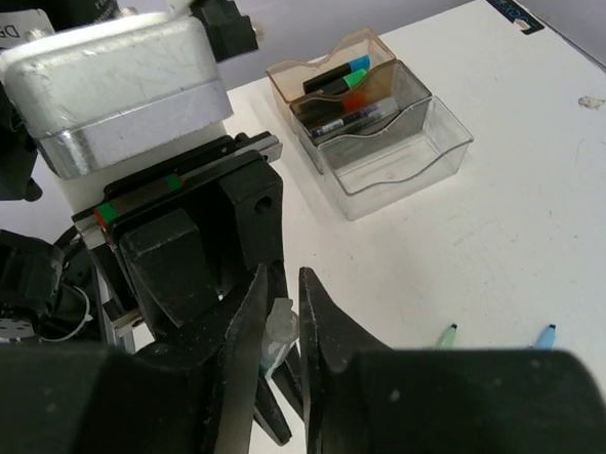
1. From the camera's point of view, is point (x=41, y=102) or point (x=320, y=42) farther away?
point (x=320, y=42)
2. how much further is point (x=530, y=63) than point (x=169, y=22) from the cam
18.7 in
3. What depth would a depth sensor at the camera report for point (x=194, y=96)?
3.4 in
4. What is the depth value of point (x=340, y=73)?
21.4 in
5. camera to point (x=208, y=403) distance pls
2.6 in
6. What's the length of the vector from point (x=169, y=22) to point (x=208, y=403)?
2.9 in
